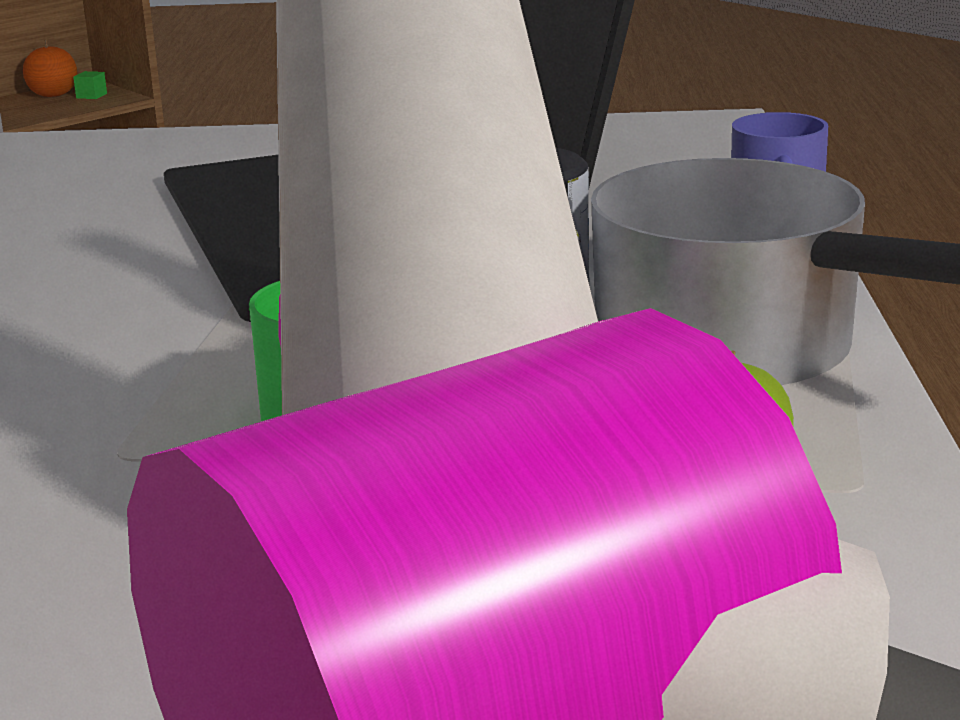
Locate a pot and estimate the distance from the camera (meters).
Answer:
[749,283], 0.940 meters

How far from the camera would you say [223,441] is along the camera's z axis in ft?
0.926

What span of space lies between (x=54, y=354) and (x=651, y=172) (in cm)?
41.6

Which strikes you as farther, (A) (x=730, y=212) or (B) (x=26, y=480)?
(A) (x=730, y=212)

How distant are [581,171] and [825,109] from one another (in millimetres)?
3074

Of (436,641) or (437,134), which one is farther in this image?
(437,134)

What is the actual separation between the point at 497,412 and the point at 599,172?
1.115 meters

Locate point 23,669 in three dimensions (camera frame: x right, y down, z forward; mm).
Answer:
(-208, 141, 728)

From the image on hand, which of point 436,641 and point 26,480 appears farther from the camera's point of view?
point 26,480

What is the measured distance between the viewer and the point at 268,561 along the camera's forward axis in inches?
10.11

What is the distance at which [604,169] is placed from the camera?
1.393m

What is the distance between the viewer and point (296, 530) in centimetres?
26.1

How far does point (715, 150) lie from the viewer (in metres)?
1.433

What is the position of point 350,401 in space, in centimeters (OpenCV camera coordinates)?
(-2.4, 0.8, 29.6)

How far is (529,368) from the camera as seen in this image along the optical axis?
1.004ft

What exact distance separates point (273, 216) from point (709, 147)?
0.418 meters

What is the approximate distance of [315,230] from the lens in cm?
37.1

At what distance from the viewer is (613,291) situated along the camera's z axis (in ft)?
3.251
